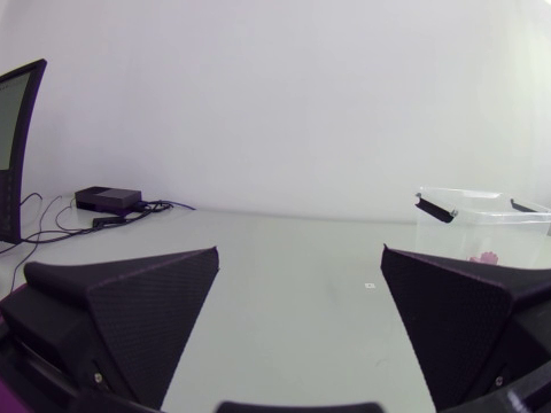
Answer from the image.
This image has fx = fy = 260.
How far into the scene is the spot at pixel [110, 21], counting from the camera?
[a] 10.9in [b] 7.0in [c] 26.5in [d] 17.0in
c
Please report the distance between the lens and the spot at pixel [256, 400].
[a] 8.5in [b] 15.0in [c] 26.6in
a
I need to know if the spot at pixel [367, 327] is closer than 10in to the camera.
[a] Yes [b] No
b
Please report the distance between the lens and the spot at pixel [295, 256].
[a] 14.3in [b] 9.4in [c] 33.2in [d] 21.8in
d
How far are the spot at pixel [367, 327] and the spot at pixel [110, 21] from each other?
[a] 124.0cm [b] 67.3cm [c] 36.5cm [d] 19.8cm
a
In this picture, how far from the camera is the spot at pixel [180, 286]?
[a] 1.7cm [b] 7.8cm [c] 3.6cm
b
